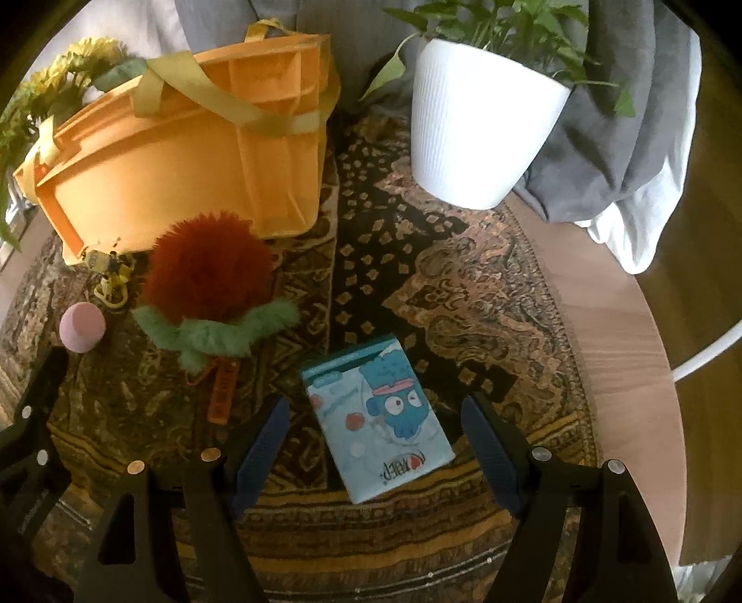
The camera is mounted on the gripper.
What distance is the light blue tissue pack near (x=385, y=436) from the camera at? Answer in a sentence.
The distance from the camera to the light blue tissue pack near (x=385, y=436) is 118 millimetres.
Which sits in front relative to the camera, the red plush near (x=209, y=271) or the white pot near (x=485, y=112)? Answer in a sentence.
Out of the red plush near (x=209, y=271) and the white pot near (x=485, y=112), closest to the camera is the red plush.
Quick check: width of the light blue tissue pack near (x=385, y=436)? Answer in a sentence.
The width of the light blue tissue pack near (x=385, y=436) is 49 millimetres.
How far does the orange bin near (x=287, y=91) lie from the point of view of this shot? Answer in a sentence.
The orange bin near (x=287, y=91) sits 105 millimetres from the camera.
